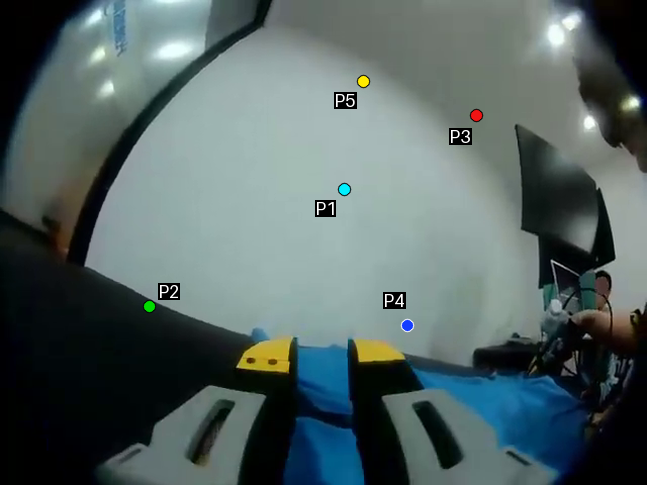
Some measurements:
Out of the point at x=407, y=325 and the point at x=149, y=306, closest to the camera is the point at x=149, y=306.
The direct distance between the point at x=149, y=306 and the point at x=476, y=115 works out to 223.1 cm.
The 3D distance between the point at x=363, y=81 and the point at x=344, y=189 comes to 80.9 cm.
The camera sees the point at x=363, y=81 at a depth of 99.4 cm.
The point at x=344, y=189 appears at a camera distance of 77.1 cm.
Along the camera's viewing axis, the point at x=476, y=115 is 121.4 cm out.
